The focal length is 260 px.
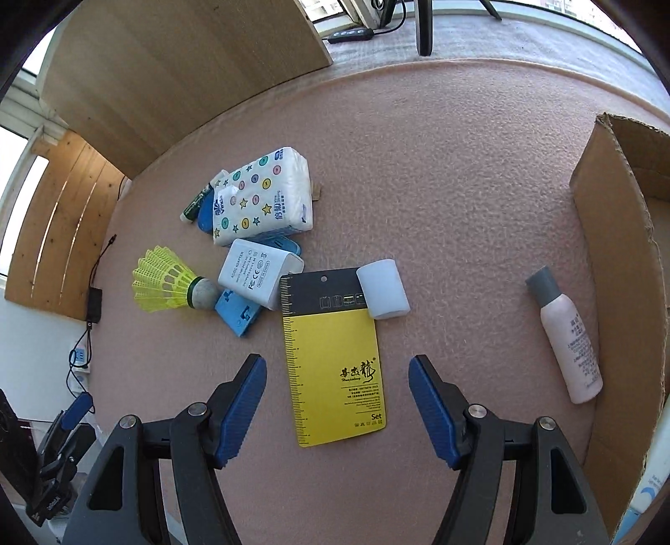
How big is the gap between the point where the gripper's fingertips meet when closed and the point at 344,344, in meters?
0.011

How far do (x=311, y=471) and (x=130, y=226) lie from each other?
48.6cm

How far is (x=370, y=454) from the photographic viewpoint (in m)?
0.125

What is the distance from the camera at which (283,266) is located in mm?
144

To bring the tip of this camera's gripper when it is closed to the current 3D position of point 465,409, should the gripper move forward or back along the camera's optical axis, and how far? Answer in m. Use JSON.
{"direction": "back", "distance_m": 0.057}

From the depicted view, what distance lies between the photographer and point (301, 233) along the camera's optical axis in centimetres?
17.6

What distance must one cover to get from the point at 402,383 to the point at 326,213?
0.386 ft

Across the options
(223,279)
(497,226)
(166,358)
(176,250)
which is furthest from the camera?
(176,250)

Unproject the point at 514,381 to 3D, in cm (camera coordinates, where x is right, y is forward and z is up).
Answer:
(9.1, 10.3, -4.6)

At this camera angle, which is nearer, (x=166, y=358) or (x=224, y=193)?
(x=224, y=193)

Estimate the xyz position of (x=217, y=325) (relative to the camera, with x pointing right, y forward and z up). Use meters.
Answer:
(-0.096, 0.193, -0.028)

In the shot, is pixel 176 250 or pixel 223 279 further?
pixel 176 250

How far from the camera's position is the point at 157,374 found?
22.4 centimetres

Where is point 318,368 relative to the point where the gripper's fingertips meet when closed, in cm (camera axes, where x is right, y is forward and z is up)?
(-1.1, 0.4, -0.4)

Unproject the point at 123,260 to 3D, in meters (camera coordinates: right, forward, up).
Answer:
(-0.372, 0.337, 0.054)

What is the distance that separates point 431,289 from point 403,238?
0.113 feet

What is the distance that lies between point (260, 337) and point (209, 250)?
107 mm

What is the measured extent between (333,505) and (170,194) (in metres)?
0.400

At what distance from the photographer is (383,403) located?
0.423 ft

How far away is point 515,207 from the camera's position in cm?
11.9

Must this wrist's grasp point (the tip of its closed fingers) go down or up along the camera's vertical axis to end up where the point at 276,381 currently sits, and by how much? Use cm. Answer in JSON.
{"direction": "down", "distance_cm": 2.3}

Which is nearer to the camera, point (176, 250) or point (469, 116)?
point (469, 116)

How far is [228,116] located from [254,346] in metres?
0.322

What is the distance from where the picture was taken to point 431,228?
13.8cm

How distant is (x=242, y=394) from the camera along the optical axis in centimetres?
8.5

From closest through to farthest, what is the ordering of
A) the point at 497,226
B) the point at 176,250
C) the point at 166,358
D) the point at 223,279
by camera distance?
the point at 497,226, the point at 223,279, the point at 166,358, the point at 176,250

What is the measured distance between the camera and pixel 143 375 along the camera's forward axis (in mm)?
239
